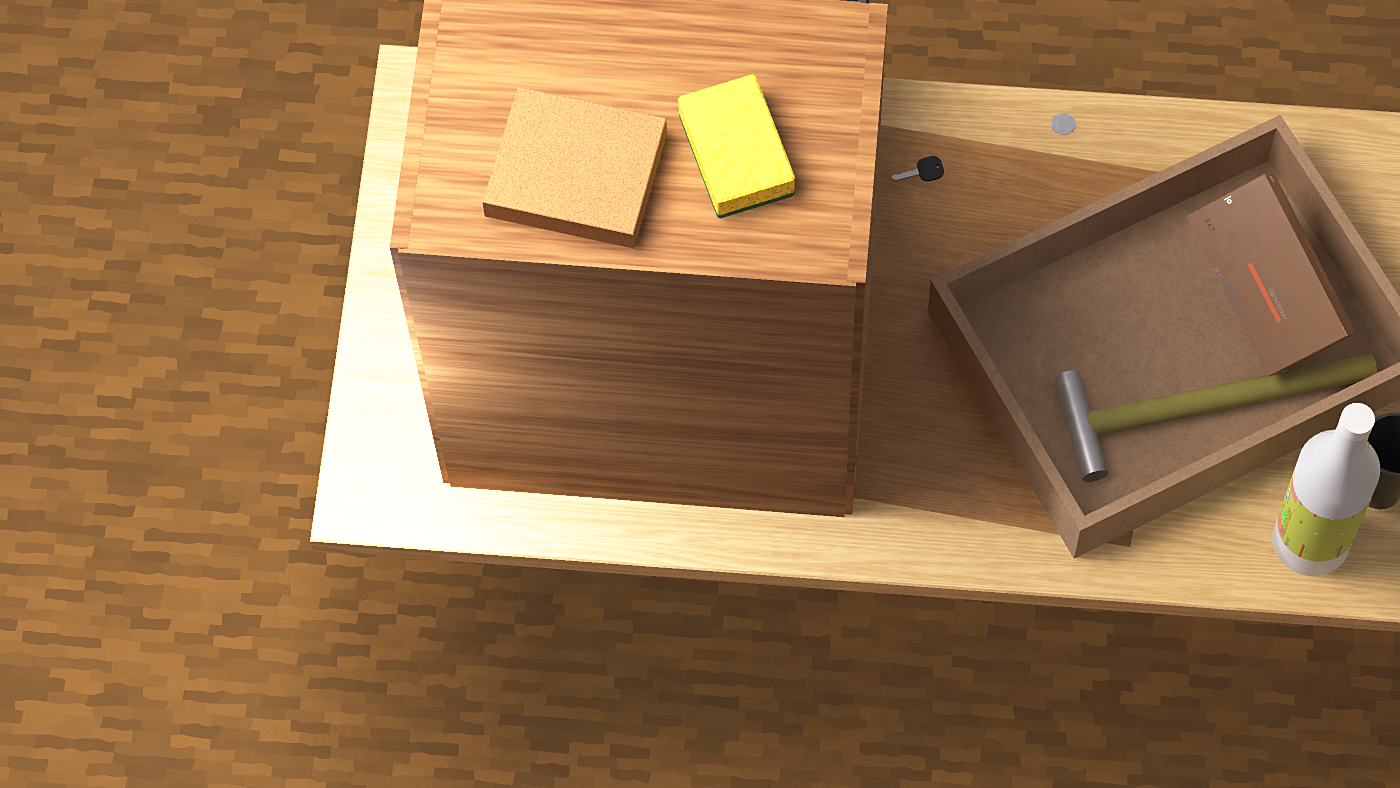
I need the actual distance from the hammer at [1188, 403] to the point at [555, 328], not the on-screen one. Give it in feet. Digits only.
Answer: 2.3
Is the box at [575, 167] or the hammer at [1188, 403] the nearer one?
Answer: box
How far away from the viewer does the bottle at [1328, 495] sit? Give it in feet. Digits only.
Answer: 10.6
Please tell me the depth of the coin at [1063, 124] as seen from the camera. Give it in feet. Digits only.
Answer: 11.9
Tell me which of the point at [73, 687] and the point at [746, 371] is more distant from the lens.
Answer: point at [73, 687]
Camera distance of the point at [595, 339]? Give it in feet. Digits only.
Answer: 10.2
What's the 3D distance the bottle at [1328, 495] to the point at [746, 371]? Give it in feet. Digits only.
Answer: 1.8
